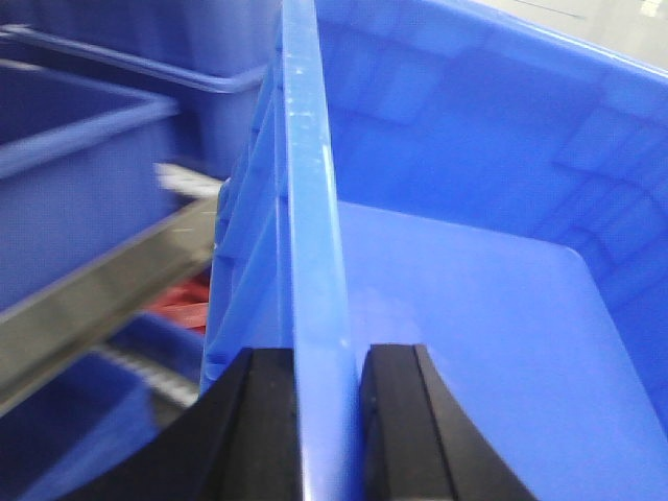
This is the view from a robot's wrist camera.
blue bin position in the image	x=470, y=314
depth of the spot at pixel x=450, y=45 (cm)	31
